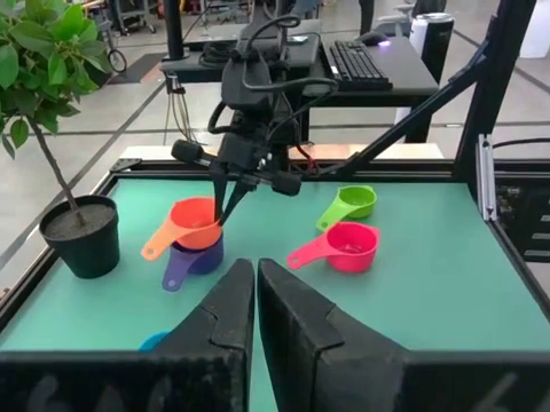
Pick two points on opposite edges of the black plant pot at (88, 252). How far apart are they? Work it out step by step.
Real size: about 10.6 cm
Edges: (44, 239), (117, 235)
Apparent size = sqrt((117 - 44)^2 + (239 - 235)^2) = 73 px
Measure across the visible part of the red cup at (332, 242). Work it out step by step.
Real size: about 6.3 cm
Edges: (331, 266), (334, 226)
Apparent size = sqrt((334 - 331)^2 + (266 - 226)^2) = 40 px
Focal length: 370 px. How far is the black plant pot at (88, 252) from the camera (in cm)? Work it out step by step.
Distance = focal length * real size / apparent size = 370 * 10.6 / 73 = 53.7 cm
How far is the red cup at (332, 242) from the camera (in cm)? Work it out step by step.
Distance = focal length * real size / apparent size = 370 * 6.3 / 40 = 58.3 cm
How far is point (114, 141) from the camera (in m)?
3.209
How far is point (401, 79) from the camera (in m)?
1.034
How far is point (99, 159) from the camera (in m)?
2.948
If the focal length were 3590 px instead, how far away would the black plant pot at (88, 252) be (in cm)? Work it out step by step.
Distance = focal length * real size / apparent size = 3590 * 10.6 / 73 = 521.3 cm
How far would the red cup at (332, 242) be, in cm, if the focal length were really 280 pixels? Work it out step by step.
Distance = focal length * real size / apparent size = 280 * 6.3 / 40 = 44.1 cm
